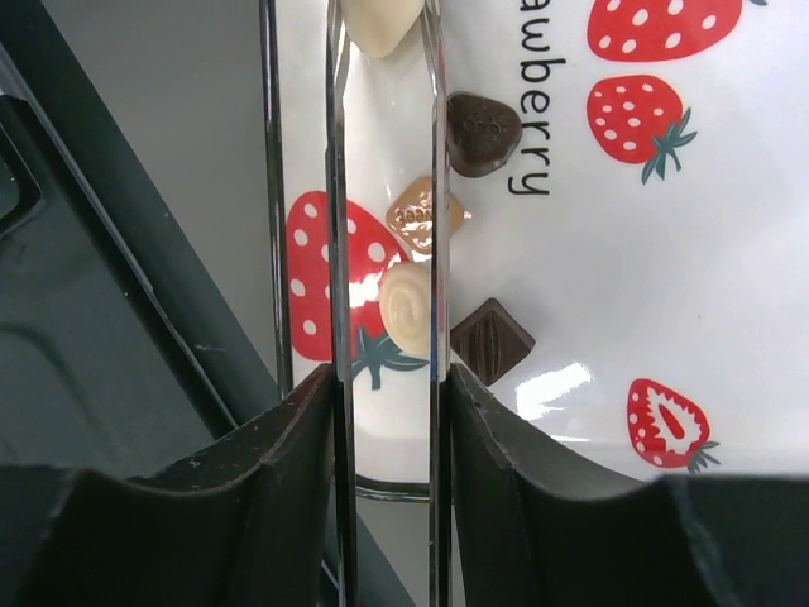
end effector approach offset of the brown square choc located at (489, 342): 3.7 cm.
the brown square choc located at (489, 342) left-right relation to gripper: Right.
